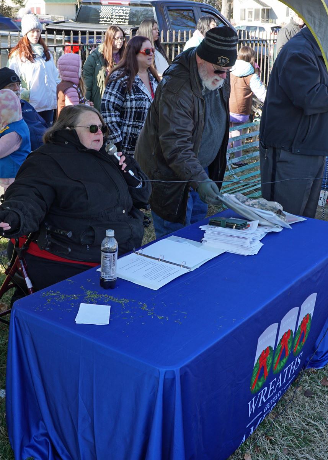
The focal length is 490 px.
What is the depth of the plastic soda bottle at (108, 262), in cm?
219.9
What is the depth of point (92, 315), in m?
1.991
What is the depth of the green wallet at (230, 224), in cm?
289.5
